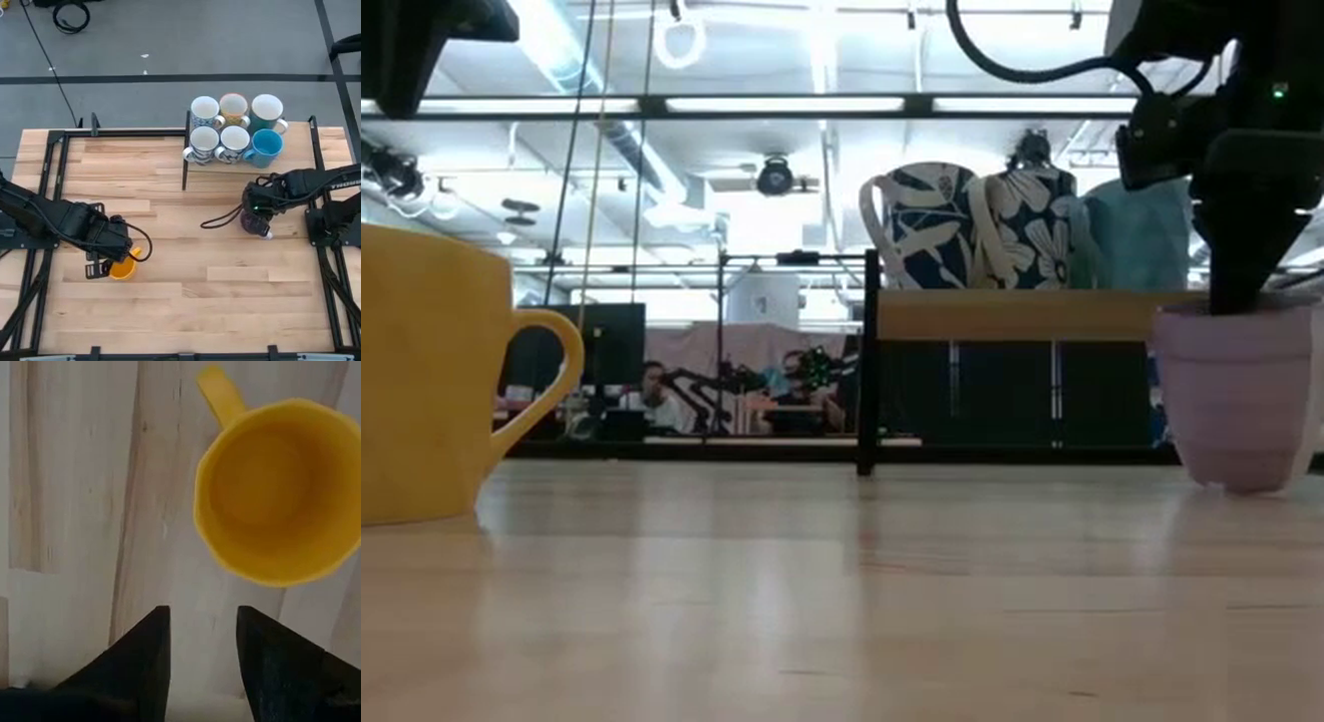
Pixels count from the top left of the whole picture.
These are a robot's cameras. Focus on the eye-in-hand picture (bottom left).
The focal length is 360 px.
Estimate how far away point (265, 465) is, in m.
0.254
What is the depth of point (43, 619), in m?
0.316
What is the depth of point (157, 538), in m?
0.284
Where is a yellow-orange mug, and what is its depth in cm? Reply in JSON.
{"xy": [288, 487], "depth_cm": 25.7}
